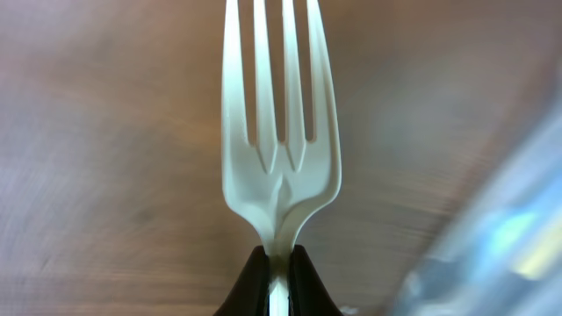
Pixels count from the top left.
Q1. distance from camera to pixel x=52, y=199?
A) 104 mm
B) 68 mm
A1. A

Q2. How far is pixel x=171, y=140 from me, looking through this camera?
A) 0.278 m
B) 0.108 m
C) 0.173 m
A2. B

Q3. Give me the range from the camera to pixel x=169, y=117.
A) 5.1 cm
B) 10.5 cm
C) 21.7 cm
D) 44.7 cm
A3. B

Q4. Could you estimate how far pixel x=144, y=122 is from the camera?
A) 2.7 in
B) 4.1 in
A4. B

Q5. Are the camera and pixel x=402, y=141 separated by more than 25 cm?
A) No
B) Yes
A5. A

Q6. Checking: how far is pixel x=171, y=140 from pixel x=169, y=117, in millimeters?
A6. 9 mm

